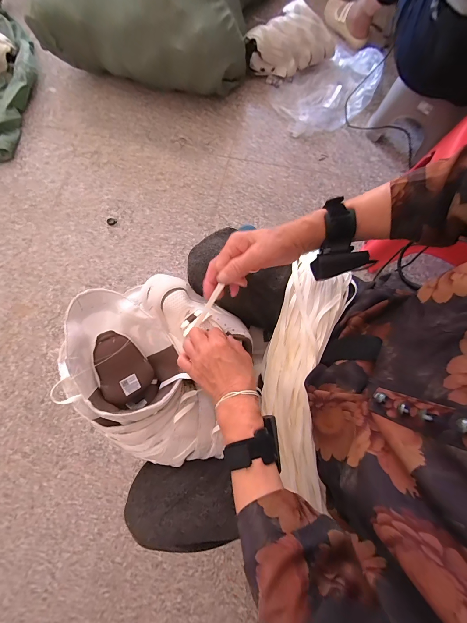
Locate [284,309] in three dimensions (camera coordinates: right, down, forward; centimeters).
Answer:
(8.4, -0.4, 43.2)

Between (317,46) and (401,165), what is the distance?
1.825ft

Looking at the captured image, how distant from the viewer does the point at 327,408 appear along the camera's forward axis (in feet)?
1.064

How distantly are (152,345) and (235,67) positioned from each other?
105.8cm

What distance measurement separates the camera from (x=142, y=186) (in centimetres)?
98.4

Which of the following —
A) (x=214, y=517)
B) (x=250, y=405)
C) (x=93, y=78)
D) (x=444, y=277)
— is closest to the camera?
(x=444, y=277)

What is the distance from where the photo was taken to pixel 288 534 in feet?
0.820

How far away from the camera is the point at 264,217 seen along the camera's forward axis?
943 mm

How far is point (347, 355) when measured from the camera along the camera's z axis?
33.9 cm

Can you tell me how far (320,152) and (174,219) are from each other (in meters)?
0.600

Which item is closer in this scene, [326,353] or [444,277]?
[444,277]

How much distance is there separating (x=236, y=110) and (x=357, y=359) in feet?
3.675

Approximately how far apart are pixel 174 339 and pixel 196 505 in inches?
9.63

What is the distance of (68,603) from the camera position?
2.270 feet

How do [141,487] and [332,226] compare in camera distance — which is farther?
[141,487]

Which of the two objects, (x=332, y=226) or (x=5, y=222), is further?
(x=5, y=222)

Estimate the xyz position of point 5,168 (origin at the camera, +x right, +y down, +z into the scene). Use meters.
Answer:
(-0.861, -0.538, 1.006)

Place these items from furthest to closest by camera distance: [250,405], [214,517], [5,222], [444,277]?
[5,222] > [214,517] > [250,405] > [444,277]

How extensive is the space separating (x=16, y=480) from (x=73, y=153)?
1118 mm

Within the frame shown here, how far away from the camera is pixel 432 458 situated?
194 mm

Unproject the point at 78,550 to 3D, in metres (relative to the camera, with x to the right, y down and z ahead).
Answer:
(-0.422, 0.649, 0.724)

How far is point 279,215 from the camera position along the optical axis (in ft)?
3.101

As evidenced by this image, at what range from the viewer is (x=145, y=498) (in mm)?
389
